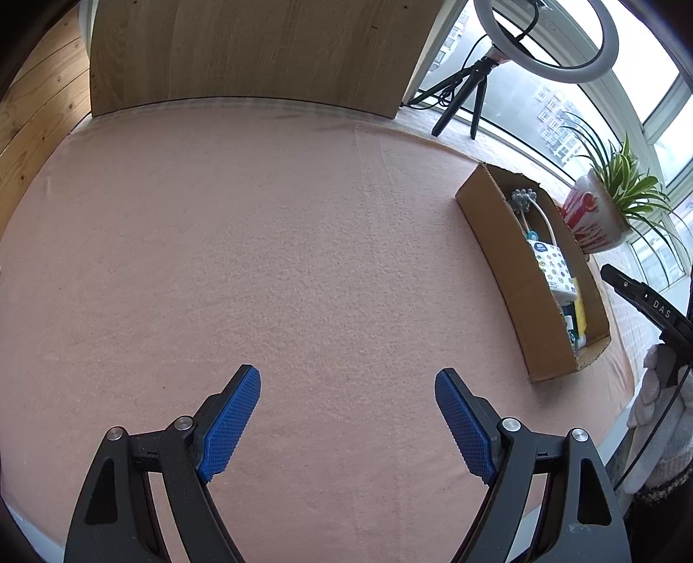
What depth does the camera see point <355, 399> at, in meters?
about 0.174m
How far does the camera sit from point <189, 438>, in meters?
about 0.062m
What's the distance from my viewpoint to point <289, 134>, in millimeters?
about 276mm
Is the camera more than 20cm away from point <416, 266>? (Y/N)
Y
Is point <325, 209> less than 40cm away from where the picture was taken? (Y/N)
Y
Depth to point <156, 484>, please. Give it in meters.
about 0.106m
